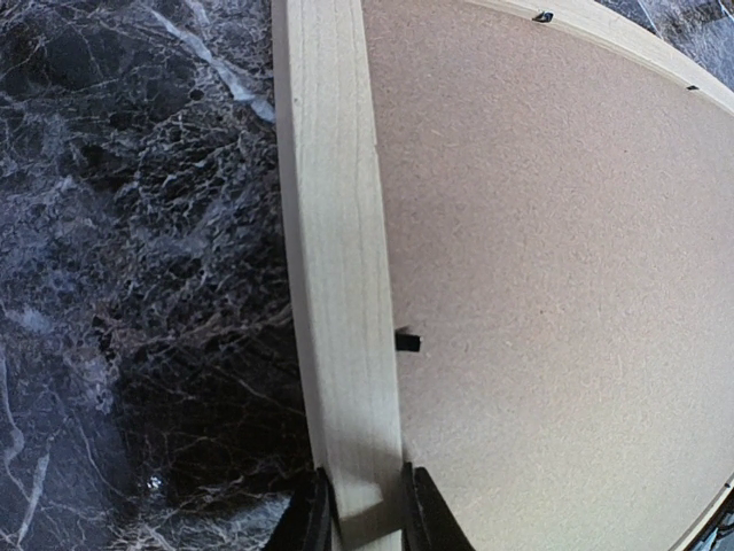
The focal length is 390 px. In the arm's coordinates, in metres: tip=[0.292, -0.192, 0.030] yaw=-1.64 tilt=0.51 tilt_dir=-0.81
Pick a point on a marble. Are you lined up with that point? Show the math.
Marble: pixel (154, 419)
Where the gripper would land: (366, 486)
Offset right in the picture ≈ -0.053 m
Offset up in the picture ≈ 0.016 m
Picture right, in the arm's axes = (cos(yaw), sin(yaw)) = (cos(-1.64), sin(-1.64)) = (-0.069, -0.998)
Picture up, in the arm's axes = (-sin(yaw), cos(yaw)) = (0.998, -0.069)
Move = offset right × picture right + offset up × picture up = -0.053 × (-0.069, -0.998) + 0.016 × (0.998, -0.069) = (0.020, 0.052) m
Goal = tip + move = (0.292, -0.192) + (0.020, 0.052) = (0.312, -0.140) m
Length of the move = √(0.020² + 0.052²) = 0.056 m
Lined up (within 0.02 m)? 0.056 ≥ 0.02, so no
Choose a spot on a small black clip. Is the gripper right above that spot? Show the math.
Small black clip: pixel (546, 16)
Where the gripper would land: (366, 486)
Offset right in the picture ≈ 0.079 m
Offset up in the picture ≈ 0.151 m
Picture right, in the arm's axes = (cos(yaw), sin(yaw)) = (cos(-1.64), sin(-1.64)) = (-0.069, -0.998)
Picture up, in the arm's axes = (-sin(yaw), cos(yaw)) = (0.998, -0.069)
Move = offset right × picture right + offset up × picture up = 0.079 × (-0.069, -0.998) + 0.151 × (0.998, -0.069) = (0.145, -0.089) m
Goal = tip + move = (0.292, -0.192) + (0.145, -0.089) = (0.437, -0.281) m
Length of the move = √(0.145² + (-0.089)²) = 0.170 m
Lined up (within 0.02 m)? 0.170 ≥ 0.02, so no
